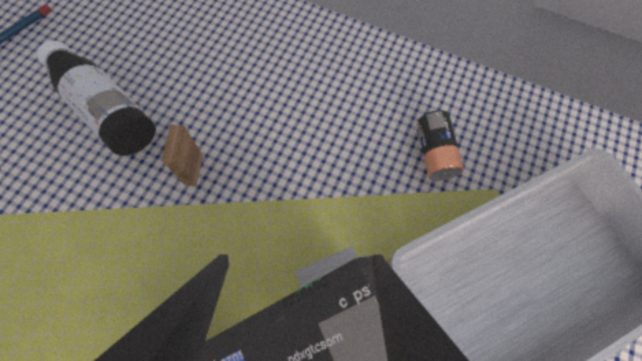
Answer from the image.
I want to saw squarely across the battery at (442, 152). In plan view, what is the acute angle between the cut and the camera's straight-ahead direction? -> roughly 85 degrees
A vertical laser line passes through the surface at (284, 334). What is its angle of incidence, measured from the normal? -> roughly 32 degrees
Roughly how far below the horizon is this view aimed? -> roughly 67 degrees
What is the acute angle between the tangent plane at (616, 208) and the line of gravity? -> roughly 0 degrees
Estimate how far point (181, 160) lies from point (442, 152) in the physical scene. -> roughly 0.233 m
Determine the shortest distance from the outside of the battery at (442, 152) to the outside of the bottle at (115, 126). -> roughly 0.257 m
